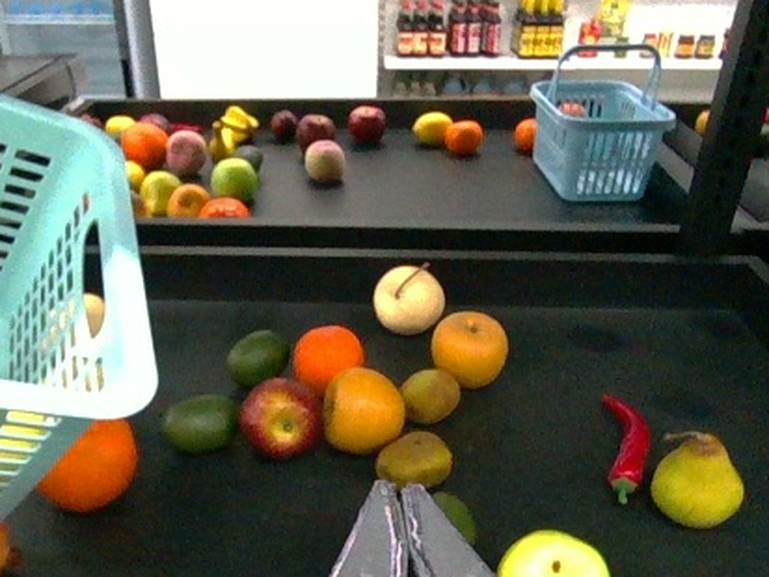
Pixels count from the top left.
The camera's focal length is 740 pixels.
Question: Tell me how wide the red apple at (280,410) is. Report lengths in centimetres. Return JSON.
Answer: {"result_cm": 7.9}

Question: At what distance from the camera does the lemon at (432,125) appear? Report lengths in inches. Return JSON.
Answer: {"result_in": 71.6}

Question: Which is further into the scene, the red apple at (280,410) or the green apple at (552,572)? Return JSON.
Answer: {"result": "red apple"}

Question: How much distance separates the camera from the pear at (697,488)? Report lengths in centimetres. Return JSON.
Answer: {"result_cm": 64.4}

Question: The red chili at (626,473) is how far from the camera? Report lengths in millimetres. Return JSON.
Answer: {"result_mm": 693}

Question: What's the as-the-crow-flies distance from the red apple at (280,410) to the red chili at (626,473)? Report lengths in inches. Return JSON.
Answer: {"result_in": 13.0}

